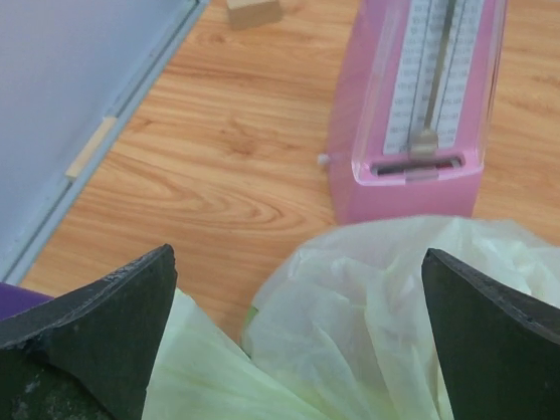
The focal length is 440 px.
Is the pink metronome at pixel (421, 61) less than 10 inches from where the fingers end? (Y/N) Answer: Y
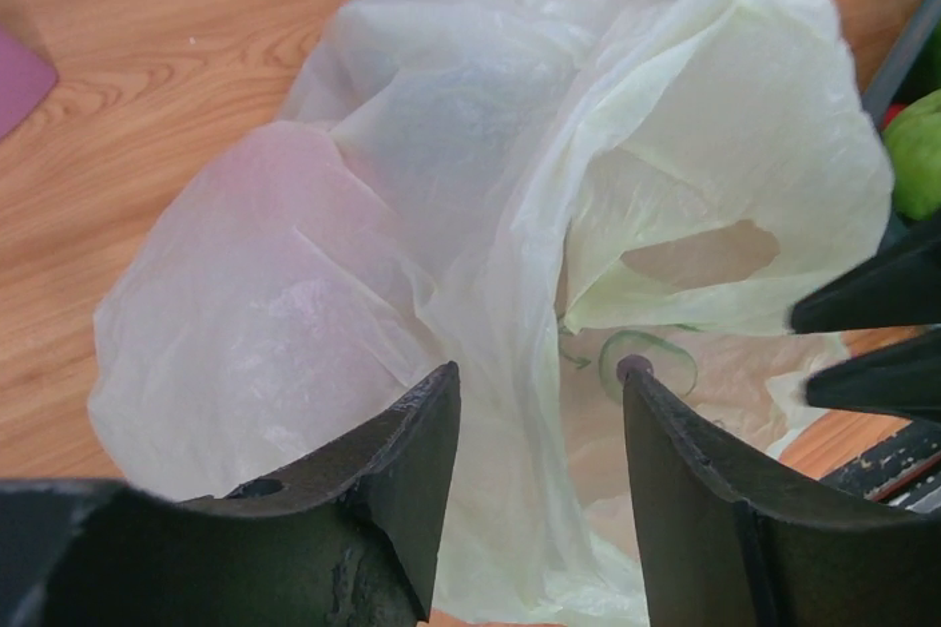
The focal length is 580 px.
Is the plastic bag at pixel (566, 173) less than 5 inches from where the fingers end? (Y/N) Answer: Y
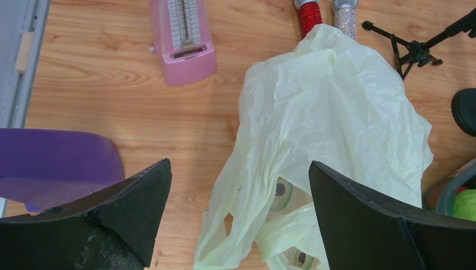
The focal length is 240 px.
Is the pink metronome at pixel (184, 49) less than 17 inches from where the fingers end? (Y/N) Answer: Y
